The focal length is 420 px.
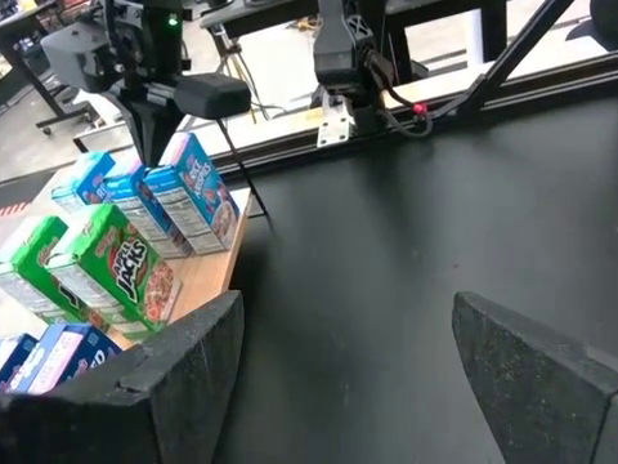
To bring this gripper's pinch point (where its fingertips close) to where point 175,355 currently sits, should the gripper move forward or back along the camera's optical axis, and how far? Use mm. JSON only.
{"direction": "back", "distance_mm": 40}

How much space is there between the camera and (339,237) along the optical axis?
1.660 feet

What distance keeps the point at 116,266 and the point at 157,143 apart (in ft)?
0.40

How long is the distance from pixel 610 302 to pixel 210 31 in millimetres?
1068

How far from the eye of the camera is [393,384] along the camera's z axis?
35.2 centimetres

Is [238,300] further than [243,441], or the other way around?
[243,441]

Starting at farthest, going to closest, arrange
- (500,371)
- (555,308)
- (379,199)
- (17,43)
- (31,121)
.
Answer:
(31,121) → (17,43) → (379,199) → (555,308) → (500,371)

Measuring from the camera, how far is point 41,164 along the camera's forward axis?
3.67 meters

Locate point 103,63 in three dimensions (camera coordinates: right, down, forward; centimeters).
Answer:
(-14.8, -12.1, 30.0)

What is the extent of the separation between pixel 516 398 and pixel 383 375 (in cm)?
29.9

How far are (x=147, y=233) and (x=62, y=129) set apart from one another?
4.51 m

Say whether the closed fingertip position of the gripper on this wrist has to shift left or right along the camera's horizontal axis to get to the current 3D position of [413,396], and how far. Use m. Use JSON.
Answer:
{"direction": "right", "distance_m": 0.075}

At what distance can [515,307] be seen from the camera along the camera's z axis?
1.204 ft

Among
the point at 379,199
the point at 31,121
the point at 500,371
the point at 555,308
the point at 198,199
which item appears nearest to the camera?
the point at 500,371

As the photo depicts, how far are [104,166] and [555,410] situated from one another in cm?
52.5

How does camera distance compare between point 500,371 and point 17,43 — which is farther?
point 17,43

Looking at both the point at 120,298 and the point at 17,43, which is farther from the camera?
the point at 17,43

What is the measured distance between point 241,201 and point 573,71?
493 mm

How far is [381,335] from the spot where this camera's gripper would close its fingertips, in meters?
0.30

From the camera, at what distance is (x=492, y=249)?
421 millimetres

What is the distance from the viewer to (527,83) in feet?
1.94

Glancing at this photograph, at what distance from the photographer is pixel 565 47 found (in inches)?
25.49

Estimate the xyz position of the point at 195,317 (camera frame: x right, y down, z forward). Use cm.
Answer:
(-2.4, 1.8, 8.7)

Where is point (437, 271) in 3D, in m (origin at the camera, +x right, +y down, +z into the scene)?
(0.130, 0.040, 0.424)

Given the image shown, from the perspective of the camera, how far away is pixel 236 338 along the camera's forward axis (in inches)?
3.84

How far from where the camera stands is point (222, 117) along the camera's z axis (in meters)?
0.34

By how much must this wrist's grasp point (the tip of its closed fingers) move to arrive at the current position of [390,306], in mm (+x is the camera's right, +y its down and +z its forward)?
(70, 53, 302)
